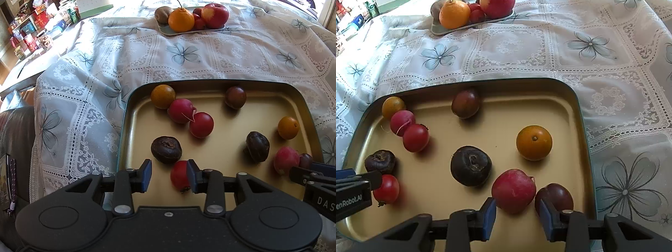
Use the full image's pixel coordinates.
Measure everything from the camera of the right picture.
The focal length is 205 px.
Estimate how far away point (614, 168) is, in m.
0.192
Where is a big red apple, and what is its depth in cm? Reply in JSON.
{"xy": [500, 1], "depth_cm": 33.1}
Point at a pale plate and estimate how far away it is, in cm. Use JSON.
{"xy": [443, 30], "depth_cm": 37.2}
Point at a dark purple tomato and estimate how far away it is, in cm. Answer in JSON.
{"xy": [466, 103], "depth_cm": 24.2}
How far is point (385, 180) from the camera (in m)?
0.203
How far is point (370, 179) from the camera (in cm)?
16.3
